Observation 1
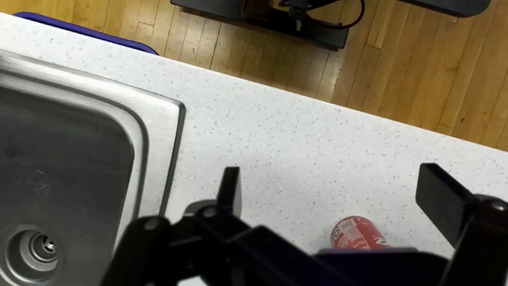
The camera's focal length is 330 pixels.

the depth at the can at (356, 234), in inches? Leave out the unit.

13.4

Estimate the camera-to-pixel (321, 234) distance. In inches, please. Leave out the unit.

15.6

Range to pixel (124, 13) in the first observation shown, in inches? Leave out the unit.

49.5

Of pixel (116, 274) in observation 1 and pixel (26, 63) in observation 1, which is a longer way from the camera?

pixel (26, 63) in observation 1

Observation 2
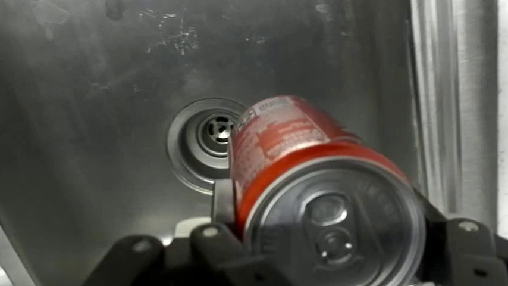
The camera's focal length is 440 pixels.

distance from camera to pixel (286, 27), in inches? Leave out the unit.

16.3

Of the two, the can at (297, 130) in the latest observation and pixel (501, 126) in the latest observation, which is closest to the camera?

can at (297, 130) in the latest observation

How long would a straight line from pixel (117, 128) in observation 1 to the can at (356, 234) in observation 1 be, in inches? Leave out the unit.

11.4

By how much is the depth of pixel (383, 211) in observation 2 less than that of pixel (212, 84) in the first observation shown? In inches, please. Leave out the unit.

9.5

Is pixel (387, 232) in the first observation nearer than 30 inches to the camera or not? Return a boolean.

true

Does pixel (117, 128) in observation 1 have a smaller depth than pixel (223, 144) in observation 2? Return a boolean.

true

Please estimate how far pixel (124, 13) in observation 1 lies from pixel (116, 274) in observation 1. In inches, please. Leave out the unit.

53.3

